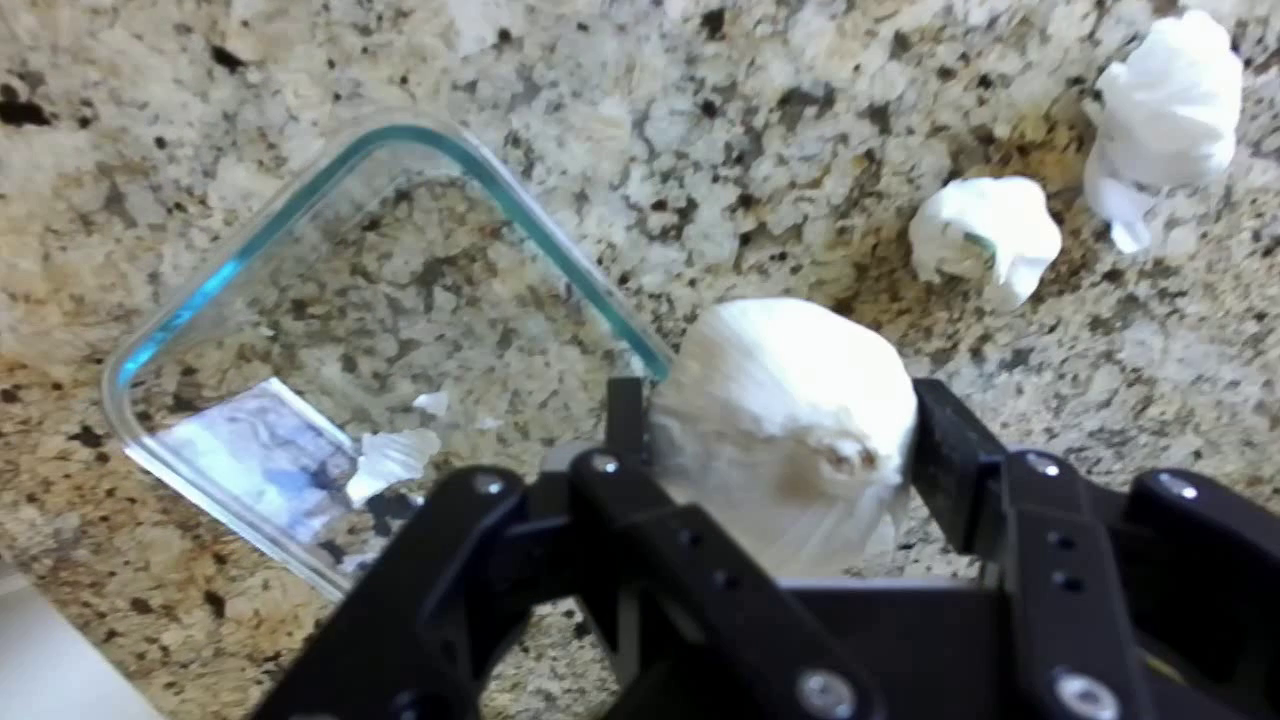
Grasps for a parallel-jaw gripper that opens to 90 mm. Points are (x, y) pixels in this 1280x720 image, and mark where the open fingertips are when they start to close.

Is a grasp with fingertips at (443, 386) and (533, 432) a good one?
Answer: No

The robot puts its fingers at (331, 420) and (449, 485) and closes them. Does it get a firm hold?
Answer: Yes

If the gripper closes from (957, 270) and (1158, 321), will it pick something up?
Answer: No

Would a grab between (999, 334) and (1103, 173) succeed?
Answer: No

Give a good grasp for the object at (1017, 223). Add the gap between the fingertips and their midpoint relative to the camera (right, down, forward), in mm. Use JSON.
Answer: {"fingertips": [[957, 158], [986, 308]], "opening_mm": 63, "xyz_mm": [124, -47, 277]}

